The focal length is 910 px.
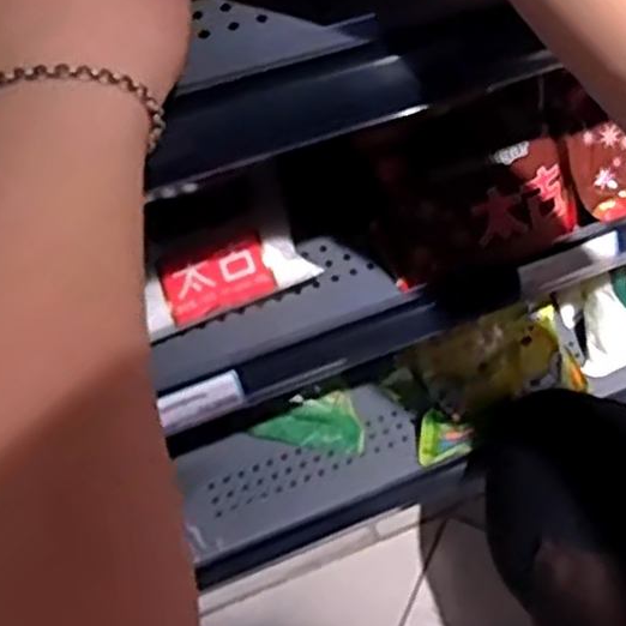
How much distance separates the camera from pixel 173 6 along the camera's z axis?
0.348 m

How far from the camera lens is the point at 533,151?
56.4 centimetres

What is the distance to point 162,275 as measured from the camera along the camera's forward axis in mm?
594

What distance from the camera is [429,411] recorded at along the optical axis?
0.793m

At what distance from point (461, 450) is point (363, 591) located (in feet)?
0.707

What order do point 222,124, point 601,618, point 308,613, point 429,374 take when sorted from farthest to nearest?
point 308,613, point 429,374, point 601,618, point 222,124

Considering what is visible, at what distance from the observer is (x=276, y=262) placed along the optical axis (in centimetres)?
59.1

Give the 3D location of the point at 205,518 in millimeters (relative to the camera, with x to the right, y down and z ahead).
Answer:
(-83, 166, 802)

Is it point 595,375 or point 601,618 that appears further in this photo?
point 595,375

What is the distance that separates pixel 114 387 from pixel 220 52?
19.3cm

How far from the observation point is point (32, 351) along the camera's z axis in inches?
9.69

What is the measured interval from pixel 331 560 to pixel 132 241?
2.303 feet

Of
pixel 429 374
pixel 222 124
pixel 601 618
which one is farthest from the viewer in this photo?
pixel 429 374

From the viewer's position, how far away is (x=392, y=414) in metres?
0.828

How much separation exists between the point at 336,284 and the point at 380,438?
0.811 feet

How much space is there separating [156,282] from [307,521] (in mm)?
299

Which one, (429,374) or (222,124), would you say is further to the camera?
(429,374)

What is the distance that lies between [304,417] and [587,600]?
308mm

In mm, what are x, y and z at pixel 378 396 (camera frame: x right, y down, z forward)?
(61, 73, 832)

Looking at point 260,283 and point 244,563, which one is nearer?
point 260,283

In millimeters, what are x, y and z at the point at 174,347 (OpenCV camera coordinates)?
(-84, 20, 606)

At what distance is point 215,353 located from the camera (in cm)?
60.1

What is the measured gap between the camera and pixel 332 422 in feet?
2.697
